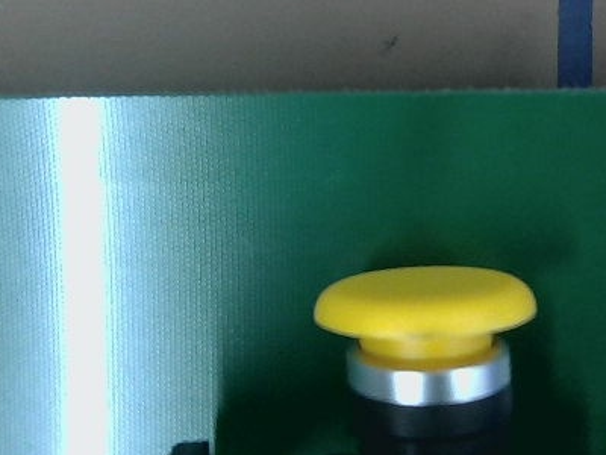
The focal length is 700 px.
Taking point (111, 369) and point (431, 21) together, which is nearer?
point (111, 369)

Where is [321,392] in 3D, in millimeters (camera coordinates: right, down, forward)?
(4, 35, 151)

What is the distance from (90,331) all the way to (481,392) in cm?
8.4

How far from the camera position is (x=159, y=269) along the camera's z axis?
155 mm

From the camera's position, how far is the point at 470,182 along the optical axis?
14.4cm

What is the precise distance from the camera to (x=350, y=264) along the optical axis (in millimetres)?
149

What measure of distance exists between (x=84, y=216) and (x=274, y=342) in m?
0.049

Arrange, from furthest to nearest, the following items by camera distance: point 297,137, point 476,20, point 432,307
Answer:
1. point 476,20
2. point 297,137
3. point 432,307

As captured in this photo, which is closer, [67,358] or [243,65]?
[67,358]

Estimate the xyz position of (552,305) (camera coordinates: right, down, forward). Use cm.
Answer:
(5.2, 1.6, 14.3)

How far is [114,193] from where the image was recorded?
0.508 ft

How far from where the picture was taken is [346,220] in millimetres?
149

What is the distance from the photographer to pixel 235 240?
15.2cm

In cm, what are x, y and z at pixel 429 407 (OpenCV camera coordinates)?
(2.3, 3.2, 12.6)

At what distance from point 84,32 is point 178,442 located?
0.138m

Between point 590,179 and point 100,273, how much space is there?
10.6 centimetres

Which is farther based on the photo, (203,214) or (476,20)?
(476,20)

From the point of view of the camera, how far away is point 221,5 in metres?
0.223

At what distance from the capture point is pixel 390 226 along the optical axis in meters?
0.147

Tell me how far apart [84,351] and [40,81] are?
110 millimetres

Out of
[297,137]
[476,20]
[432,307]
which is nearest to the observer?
[432,307]

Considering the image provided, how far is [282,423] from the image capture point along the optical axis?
15.3 centimetres

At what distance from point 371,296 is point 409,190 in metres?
0.027
